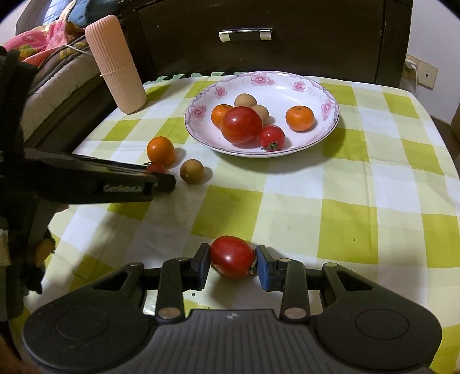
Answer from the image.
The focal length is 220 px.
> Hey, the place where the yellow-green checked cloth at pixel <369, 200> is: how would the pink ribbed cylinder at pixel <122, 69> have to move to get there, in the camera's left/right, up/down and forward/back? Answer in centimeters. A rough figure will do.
right by 30, down by 21, back by 9
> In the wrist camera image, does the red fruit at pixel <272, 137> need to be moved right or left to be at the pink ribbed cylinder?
left
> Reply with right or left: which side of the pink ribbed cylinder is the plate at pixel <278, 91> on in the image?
right
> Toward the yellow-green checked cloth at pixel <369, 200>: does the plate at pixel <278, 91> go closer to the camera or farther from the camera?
closer
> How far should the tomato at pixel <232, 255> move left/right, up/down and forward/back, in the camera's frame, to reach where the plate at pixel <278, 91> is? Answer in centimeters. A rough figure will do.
right by 7, up by 19, forward by 14
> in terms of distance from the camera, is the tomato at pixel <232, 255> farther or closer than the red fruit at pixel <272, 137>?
closer
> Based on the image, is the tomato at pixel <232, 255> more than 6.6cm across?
No.
